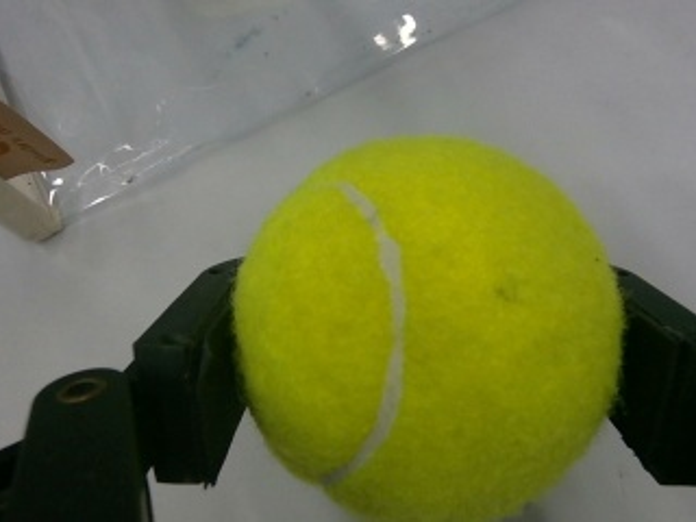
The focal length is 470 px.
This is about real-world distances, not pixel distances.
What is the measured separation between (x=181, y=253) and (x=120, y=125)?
2.18 inches

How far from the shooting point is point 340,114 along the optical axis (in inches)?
6.10

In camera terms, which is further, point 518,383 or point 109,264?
point 109,264

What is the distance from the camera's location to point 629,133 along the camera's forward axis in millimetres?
140

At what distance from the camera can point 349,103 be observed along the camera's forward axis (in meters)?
0.156

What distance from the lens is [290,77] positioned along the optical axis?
16.2cm

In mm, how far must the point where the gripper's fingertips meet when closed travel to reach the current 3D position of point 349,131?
66

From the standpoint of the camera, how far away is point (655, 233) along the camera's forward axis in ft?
0.423

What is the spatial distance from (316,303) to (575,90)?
129mm

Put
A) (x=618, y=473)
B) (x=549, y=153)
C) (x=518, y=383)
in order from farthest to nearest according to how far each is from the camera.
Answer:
(x=549, y=153) → (x=618, y=473) → (x=518, y=383)

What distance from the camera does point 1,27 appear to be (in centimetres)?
18.7

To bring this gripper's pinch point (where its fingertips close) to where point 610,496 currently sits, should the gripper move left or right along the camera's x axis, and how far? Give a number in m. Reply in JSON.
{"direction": "right", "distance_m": 0.049}

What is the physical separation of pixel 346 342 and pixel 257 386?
0.68 inches

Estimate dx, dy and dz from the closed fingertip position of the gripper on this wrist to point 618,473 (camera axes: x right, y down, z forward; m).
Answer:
(0.052, 0.044, 0.000)

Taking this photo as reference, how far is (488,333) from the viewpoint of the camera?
0.196 feet

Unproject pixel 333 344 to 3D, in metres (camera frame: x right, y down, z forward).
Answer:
(-0.002, 0.011, 0.062)

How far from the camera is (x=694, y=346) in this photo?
2.57 inches

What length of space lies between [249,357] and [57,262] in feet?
0.359

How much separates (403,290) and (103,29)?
0.179 meters

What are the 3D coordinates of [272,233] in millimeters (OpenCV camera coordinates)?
(-11, -4, 72)

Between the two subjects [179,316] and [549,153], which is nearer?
[179,316]

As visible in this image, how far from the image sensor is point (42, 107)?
0.171 metres

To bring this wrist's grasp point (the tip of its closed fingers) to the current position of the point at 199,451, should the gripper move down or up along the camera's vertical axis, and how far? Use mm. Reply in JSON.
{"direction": "down", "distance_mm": 19}

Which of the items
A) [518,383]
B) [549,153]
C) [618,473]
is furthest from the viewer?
[549,153]

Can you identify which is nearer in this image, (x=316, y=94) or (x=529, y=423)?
(x=529, y=423)

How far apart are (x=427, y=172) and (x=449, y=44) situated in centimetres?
11.2

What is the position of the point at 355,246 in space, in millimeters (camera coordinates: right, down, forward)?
(1, -2, 63)
